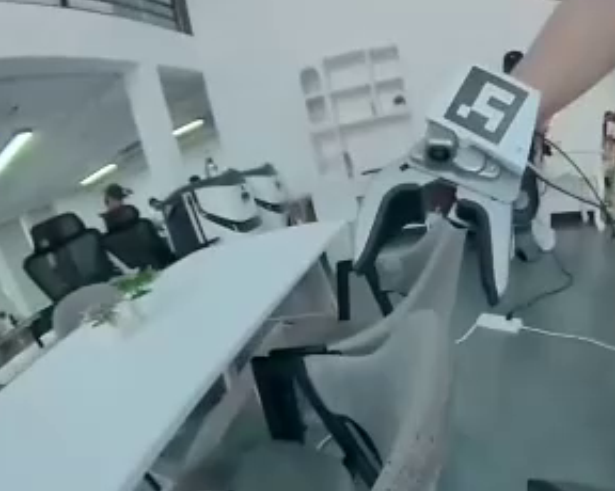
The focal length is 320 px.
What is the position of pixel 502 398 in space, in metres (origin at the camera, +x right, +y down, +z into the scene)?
(0.751, 0.569, 0.997)

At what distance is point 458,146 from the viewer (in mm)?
257

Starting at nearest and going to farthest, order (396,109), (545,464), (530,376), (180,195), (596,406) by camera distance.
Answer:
(545,464) < (596,406) < (530,376) < (180,195) < (396,109)

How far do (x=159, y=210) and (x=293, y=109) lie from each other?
5.397ft

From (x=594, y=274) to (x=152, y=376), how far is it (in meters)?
2.398

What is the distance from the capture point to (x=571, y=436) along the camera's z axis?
28.18 inches

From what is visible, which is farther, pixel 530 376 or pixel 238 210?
pixel 238 210

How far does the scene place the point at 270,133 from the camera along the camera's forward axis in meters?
3.573

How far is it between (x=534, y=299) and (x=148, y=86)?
3.692 metres

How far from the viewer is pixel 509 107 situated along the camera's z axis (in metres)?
0.231

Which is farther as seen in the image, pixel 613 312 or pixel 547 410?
pixel 613 312

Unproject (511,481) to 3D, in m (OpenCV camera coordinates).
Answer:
(0.604, 0.697, 0.670)

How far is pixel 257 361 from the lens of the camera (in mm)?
559

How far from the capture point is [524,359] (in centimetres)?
115.3

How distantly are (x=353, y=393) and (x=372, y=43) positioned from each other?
11.091 feet

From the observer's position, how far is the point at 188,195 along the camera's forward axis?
265.6cm

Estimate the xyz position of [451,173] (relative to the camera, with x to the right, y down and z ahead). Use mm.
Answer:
(120, -66, 265)

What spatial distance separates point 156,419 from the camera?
0.951 feet

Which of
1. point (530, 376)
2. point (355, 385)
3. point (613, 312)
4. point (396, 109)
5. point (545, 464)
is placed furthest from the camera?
point (396, 109)

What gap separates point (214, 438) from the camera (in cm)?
68.7

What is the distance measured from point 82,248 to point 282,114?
7.658 feet

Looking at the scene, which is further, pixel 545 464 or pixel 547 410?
pixel 547 410

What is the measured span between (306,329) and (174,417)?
79.4cm
